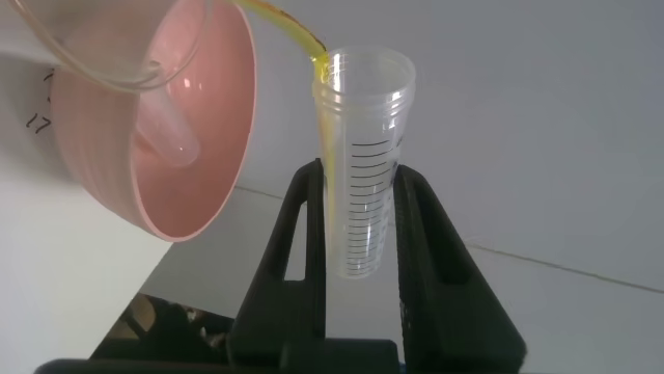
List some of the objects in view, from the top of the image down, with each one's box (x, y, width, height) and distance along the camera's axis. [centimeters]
- pink bowl: [51, 0, 205, 242], 14.4 cm
- clear glass beaker: [0, 0, 212, 91], 14.3 cm
- translucent plastic tube: [137, 86, 63, 81], 23.7 cm

